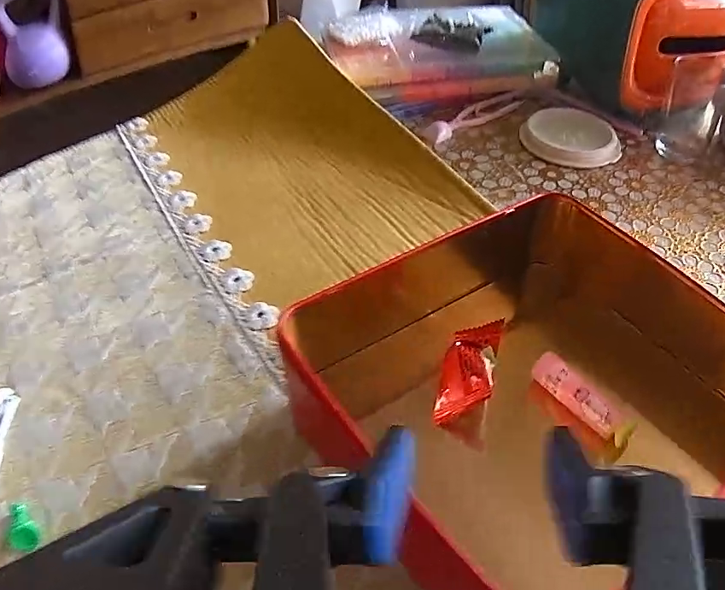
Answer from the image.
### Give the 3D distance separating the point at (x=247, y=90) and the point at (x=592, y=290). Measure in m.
Somewhere around 0.349 metres.

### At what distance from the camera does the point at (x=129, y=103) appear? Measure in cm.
It's about 155.5 centimetres away.

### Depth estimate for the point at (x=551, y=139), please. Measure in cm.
48.7 centimetres from the camera.

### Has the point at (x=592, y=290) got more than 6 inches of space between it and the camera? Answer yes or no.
Yes.

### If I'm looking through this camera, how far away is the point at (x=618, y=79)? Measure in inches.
18.8 inches or so.

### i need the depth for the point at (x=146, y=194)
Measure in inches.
Roughly 18.6 inches from the viewpoint.

